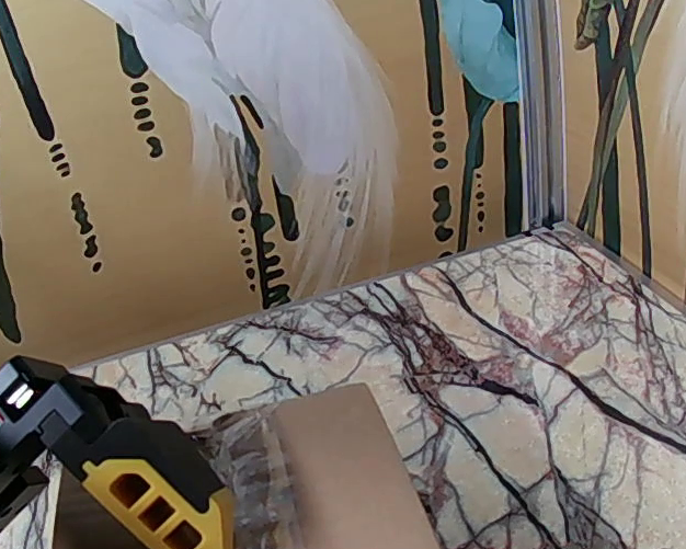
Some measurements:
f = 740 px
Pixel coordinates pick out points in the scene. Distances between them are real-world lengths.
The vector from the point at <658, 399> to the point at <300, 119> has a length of 40.9 cm.
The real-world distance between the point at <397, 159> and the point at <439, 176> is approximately 5.5 cm.
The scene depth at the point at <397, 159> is 74.5 cm.
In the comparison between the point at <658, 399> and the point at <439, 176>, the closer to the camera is the point at <658, 399>.
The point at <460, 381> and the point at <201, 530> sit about 36.6 cm from each other.
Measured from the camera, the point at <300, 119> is 69.4 cm away.
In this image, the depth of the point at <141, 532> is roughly 20.7 cm.
